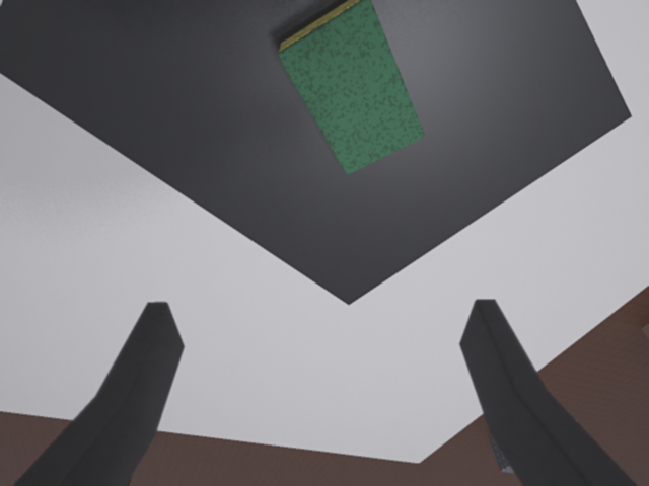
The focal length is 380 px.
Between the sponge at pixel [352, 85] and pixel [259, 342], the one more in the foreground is the sponge at pixel [352, 85].
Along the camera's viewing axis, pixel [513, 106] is 30.2 centimeters out.
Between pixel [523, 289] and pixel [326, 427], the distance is 40.2 centimeters.
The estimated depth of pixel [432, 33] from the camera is 26.7 centimeters.
